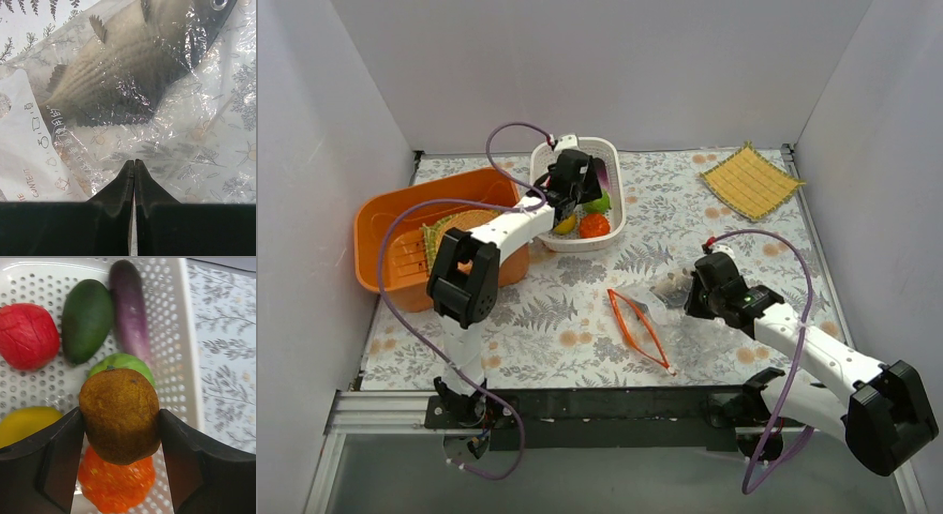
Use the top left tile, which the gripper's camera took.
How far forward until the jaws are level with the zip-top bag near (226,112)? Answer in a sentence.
Along the tool axis, the zip-top bag near (226,112) sits beyond the tool tip by 4.4 cm.
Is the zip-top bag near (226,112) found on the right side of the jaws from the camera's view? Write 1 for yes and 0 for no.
1
